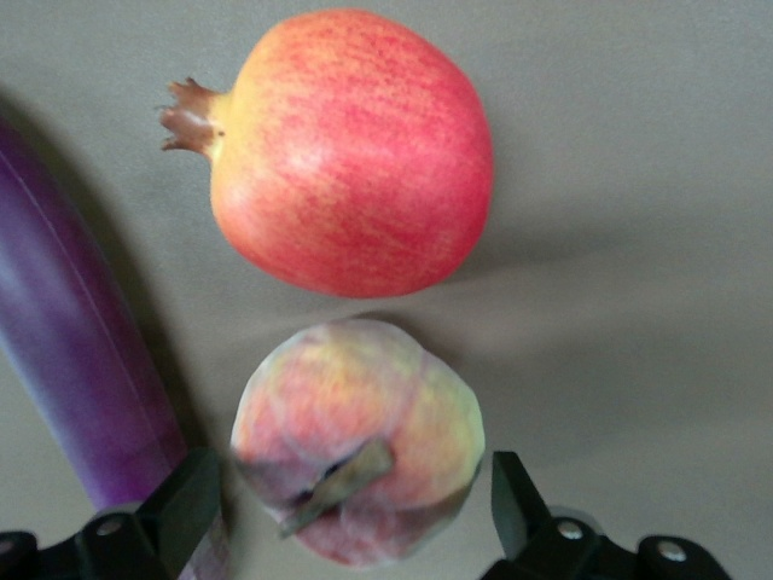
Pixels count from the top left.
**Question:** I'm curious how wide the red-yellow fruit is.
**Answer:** 0.072 m

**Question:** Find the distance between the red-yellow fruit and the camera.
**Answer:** 0.100 m

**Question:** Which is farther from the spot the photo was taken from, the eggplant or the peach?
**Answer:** The eggplant

